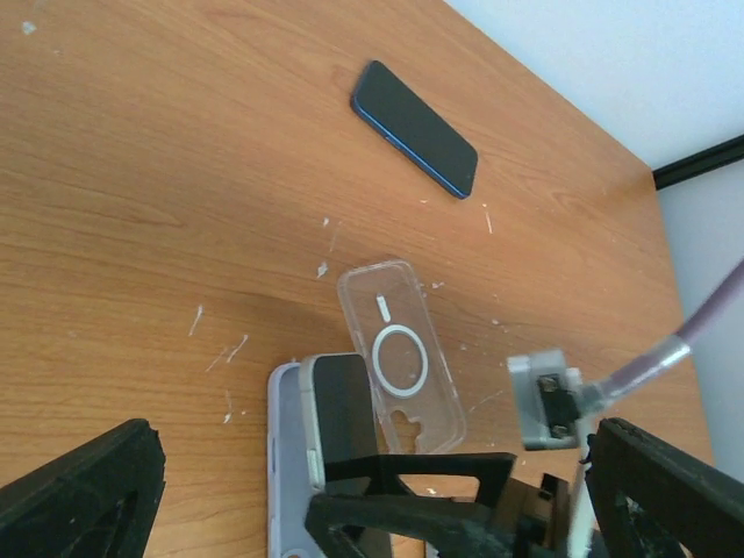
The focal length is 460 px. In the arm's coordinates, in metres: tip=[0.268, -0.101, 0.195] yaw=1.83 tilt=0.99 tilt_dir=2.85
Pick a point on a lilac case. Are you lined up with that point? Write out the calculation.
Lilac case: pixel (291, 491)
Going straight down, the gripper lands at: (151, 449)
Gap right in the picture ~ 0.082 m
Gap up in the picture ~ -0.023 m
Picture right, in the arm's axes = (cos(yaw), sin(yaw)) = (cos(1.83), sin(1.83)) = (-0.256, 0.967)
Picture up, in the arm's axes = (-sin(yaw), cos(yaw)) = (-0.967, -0.256)
Move = gap right * picture right + gap up * picture up = 0.082 * (-0.256, 0.967) + (-0.023) * (-0.967, -0.256) = (0.001, 0.085) m
Goal = tip + move = (0.268, -0.101) + (0.001, 0.085) = (0.269, -0.016) m
Distance to move = sqrt(0.001**2 + 0.085**2) = 0.085 m
Lined up (within 0.02 m)? 0.085 >= 0.02, so no
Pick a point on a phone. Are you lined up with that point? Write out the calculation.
Phone: pixel (384, 99)
Going straight down, the gripper lands at: (151, 449)
Gap right in the picture ~ 0.147 m
Gap up in the picture ~ 0.295 m
Picture right, in the arm's axes = (cos(yaw), sin(yaw)) = (cos(1.83), sin(1.83)) = (-0.256, 0.967)
Picture up, in the arm's axes = (-sin(yaw), cos(yaw)) = (-0.967, -0.256)
Move = gap right * picture right + gap up * picture up = 0.147 * (-0.256, 0.967) + 0.295 * (-0.967, -0.256) = (-0.323, 0.067) m
Goal = tip + move = (0.268, -0.101) + (-0.323, 0.067) = (-0.055, -0.034) m
Distance to move = sqrt((-0.323)**2 + 0.067**2) = 0.330 m
Lined up (within 0.02 m)? 0.330 >= 0.02, so no
